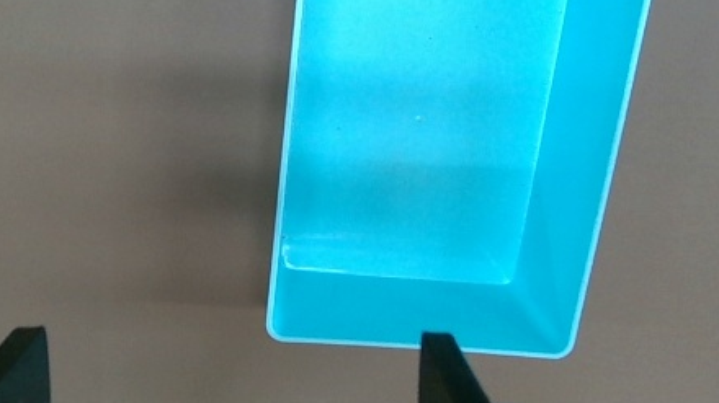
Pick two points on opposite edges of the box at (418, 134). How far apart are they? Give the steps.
Actual size ≈ 25.8 cm
Edges: (285, 121), (617, 154)
Size in the image = √((617 - 285)² + (154 - 121)²) = 334 px
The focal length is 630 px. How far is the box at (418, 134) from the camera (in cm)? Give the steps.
Distance from the camera = focal length · actual size / size in the image = 630 · 25.8 / 334 = 48.7 cm
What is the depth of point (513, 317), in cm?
53.7
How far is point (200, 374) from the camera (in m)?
0.601
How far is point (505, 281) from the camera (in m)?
0.585
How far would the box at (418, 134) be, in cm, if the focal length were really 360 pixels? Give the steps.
Distance from the camera = focal length · actual size / size in the image = 360 · 25.8 / 334 = 27.8 cm
